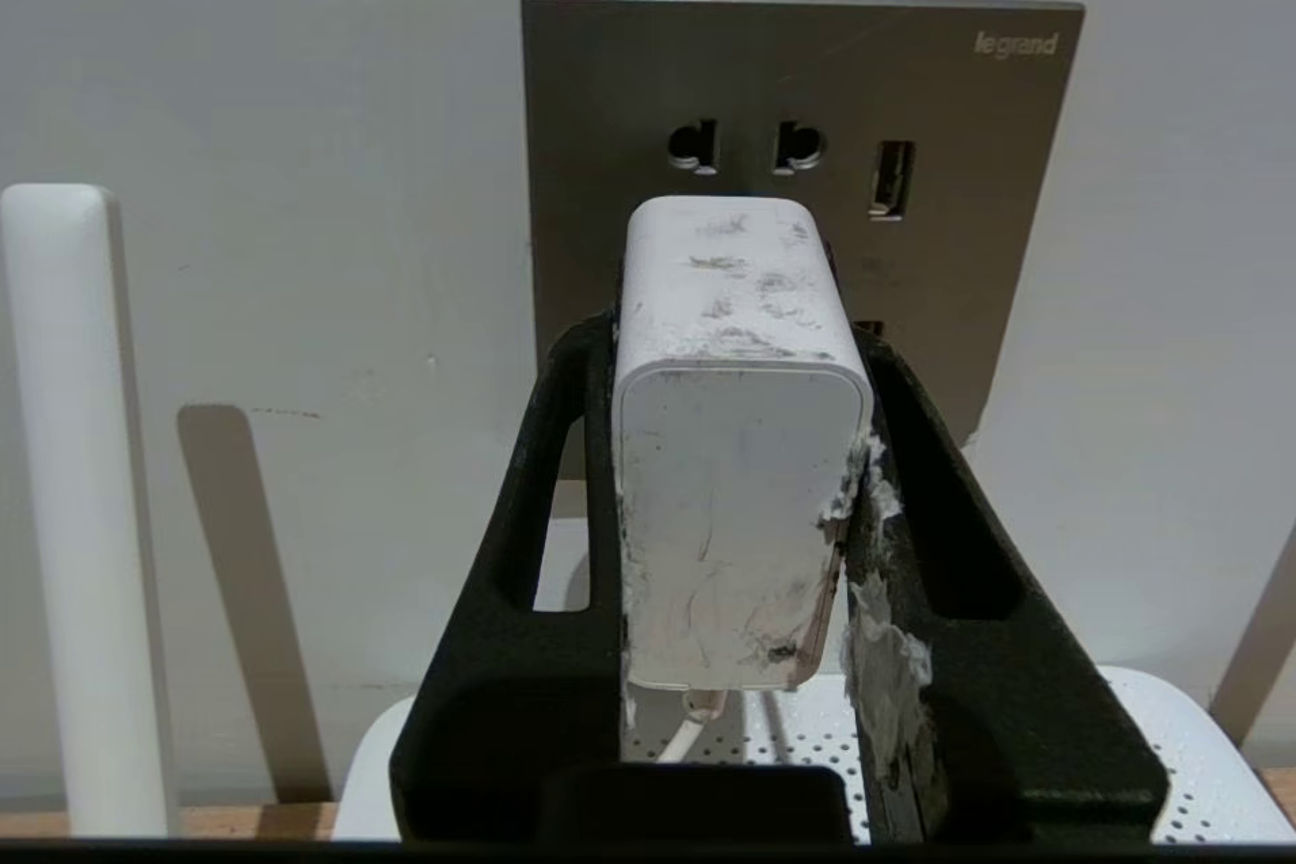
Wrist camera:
larger camera distance the grey wall socket or the adapter:
The grey wall socket.
length of the adapter:
6cm.
the adapter to the grey wall socket dist:
6cm.
